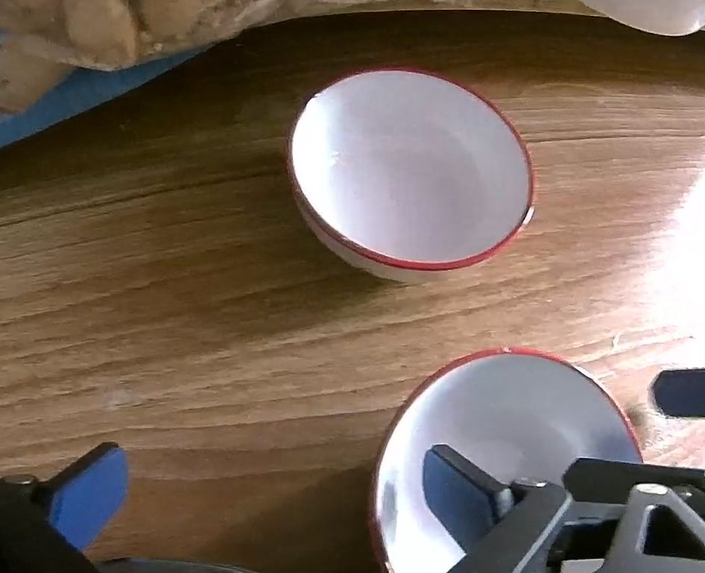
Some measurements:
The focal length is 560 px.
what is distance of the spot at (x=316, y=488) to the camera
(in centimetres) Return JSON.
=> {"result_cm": 17.3}
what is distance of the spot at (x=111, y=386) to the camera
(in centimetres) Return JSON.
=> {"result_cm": 17.7}
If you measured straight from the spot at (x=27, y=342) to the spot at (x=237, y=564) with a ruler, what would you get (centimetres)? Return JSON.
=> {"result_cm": 11.1}
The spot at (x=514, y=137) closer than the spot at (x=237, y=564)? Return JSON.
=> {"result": false}
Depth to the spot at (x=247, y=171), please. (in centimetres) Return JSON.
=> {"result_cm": 22.2}
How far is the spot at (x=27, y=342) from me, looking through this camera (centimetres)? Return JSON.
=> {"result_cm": 17.9}
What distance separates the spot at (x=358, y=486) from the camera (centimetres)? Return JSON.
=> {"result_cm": 17.5}
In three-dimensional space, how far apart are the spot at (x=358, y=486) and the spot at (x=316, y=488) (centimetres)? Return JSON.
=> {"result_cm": 1.4}
